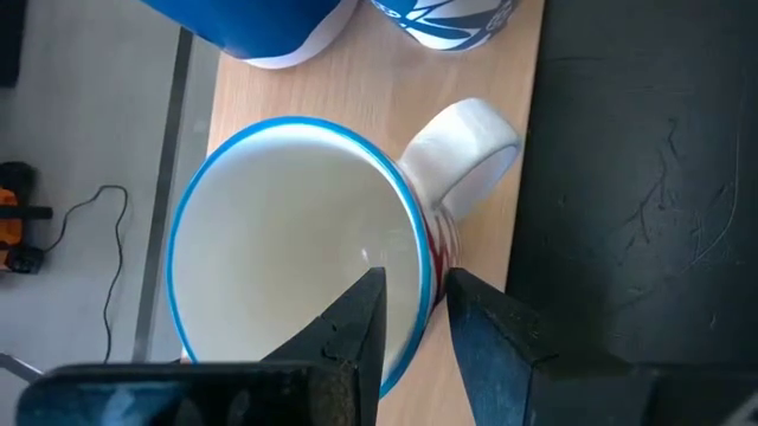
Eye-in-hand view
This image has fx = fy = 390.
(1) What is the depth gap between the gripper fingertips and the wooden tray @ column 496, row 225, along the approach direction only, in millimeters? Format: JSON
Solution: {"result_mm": 76}
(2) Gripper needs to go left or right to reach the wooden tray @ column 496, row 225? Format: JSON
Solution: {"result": "right"}
